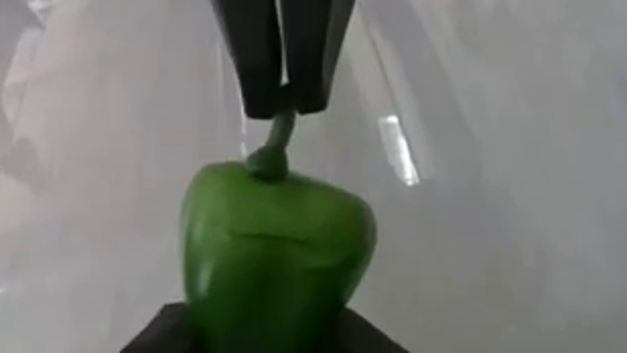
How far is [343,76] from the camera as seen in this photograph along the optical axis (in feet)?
0.878

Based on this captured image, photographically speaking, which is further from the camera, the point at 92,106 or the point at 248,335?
the point at 92,106

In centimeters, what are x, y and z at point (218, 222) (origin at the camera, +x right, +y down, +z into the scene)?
(-1.3, 0.6, 8.9)

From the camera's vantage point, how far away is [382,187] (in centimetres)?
22.1

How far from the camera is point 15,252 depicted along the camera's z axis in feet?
0.800

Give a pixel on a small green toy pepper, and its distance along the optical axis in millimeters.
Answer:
[274,270], 88 millimeters

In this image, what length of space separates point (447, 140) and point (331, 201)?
0.143 metres

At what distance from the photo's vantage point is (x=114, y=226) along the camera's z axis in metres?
0.240

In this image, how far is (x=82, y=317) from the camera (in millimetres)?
212

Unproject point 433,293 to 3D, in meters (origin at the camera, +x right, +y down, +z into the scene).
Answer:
(0.032, 0.033, 0.189)

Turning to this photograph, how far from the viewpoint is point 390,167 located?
22.7cm

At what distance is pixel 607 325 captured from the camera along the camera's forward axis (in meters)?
0.172

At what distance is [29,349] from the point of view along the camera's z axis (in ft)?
0.678

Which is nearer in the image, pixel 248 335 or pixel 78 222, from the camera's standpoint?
pixel 248 335

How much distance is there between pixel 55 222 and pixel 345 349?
0.643 feet

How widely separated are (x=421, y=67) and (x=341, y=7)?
0.556ft

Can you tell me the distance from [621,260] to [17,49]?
0.327 metres

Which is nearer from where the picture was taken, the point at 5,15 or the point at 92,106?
the point at 92,106
